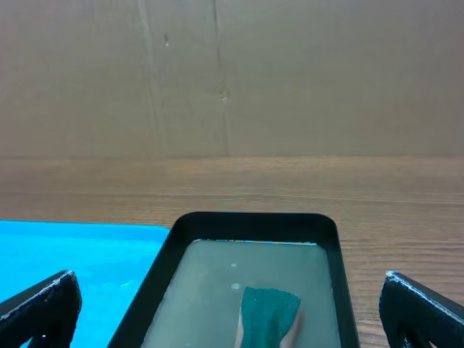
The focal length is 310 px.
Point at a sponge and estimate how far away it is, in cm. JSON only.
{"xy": [267, 311], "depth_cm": 28.9}
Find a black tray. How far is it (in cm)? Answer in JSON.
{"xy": [250, 224], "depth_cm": 38.6}
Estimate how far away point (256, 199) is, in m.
0.490
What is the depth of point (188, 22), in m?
0.556
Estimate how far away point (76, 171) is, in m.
0.662
